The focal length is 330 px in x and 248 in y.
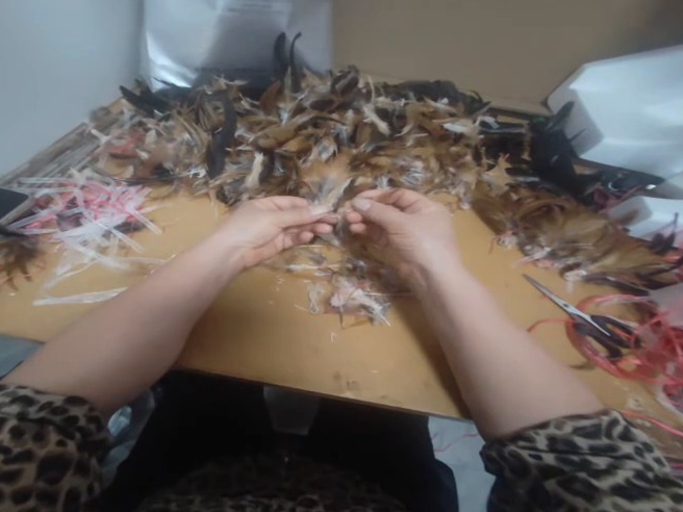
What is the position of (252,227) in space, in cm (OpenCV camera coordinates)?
(-7.9, -3.3, 28.0)

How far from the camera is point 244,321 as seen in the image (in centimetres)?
30.5

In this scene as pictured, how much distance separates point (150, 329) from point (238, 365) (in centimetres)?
8.9

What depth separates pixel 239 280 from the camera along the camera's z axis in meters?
0.34

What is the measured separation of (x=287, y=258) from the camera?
37.2 centimetres

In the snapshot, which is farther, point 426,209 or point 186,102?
point 186,102

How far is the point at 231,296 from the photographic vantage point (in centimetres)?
32.0

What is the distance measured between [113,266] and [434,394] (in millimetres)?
351

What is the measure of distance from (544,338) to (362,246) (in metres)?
0.23

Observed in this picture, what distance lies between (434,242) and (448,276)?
40 mm

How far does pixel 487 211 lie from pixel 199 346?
16.58 inches

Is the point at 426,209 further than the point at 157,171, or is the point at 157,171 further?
the point at 157,171

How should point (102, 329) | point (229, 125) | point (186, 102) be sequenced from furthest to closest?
point (186, 102) > point (229, 125) > point (102, 329)

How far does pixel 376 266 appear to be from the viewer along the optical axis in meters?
0.39

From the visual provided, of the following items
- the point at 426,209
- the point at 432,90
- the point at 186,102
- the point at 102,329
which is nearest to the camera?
the point at 102,329

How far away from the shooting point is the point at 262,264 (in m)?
0.36

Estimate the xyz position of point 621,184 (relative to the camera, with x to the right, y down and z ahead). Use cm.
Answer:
(44.2, -15.1, 61.2)

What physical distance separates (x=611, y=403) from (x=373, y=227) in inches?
12.50

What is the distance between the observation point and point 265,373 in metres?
0.28

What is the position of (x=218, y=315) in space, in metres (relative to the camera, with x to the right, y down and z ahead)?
(-0.119, 0.077, 0.302)

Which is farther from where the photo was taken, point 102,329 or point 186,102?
point 186,102

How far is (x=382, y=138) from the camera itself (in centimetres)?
39.3

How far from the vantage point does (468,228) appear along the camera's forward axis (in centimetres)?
47.3
